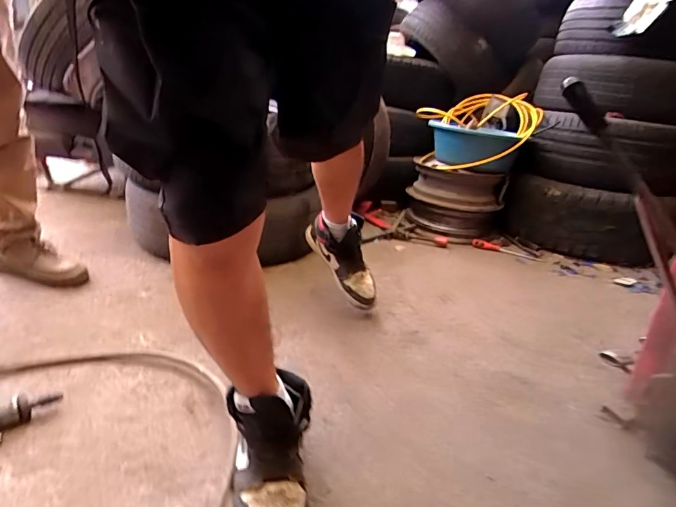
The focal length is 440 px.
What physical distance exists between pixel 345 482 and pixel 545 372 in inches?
22.13

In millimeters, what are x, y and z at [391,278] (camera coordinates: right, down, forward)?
(168, 77, 1372)

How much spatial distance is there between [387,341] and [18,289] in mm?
903

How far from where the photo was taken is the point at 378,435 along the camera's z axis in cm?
75.6

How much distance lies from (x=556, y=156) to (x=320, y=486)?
4.927 feet

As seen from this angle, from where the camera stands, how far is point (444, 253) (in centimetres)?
165.4

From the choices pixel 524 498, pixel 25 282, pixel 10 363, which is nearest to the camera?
pixel 524 498

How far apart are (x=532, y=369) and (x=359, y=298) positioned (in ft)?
1.402

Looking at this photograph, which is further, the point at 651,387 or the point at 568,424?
the point at 568,424

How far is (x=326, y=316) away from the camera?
1119 millimetres

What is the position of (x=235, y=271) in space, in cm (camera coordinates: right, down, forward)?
(-10.2, 1.8, 43.5)

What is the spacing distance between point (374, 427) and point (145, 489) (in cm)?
36.8

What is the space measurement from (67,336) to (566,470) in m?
1.003

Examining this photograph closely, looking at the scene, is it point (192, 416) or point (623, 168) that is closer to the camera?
point (192, 416)

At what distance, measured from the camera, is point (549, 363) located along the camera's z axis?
102.2 cm

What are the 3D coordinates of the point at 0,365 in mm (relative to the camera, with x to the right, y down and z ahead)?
(-651, 216, 848)

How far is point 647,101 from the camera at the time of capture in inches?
58.18

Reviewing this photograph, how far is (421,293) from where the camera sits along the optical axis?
131.5 centimetres

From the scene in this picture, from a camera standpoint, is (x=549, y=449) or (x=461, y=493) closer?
(x=461, y=493)

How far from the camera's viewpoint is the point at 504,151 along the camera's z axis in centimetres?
158.8

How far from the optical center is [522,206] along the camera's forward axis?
1.723 metres

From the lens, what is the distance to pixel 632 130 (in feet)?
4.887

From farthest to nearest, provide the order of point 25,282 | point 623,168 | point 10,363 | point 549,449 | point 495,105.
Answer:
point 495,105 > point 623,168 > point 25,282 > point 10,363 > point 549,449
